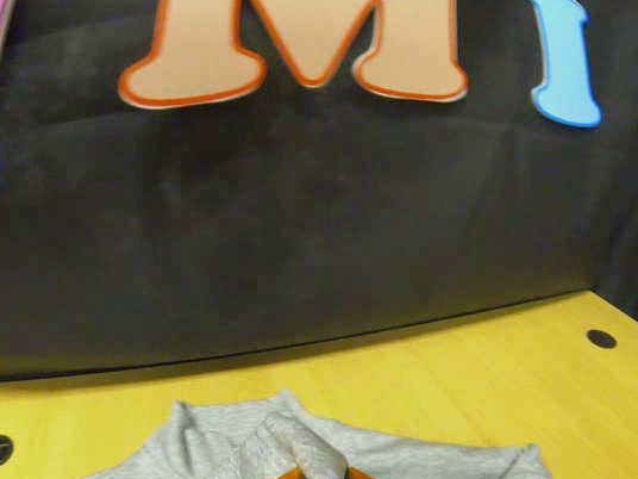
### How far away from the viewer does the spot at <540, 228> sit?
approx. 49.7 cm

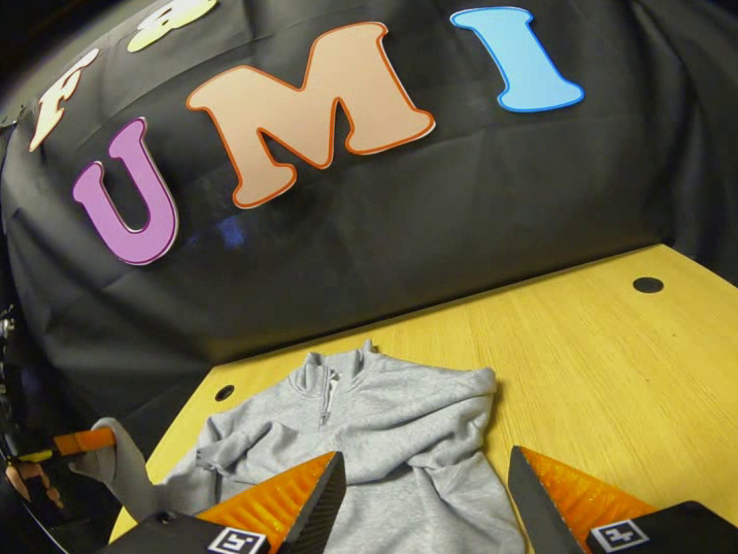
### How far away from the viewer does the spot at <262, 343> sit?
approx. 71.8 cm

